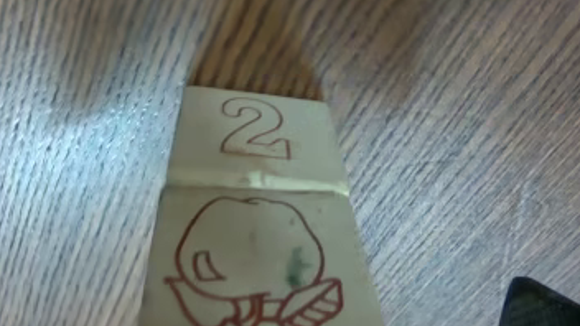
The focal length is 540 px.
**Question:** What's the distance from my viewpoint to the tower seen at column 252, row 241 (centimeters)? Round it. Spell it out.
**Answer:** eight centimetres

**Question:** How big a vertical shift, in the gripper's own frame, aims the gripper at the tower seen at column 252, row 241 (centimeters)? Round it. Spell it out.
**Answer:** up two centimetres

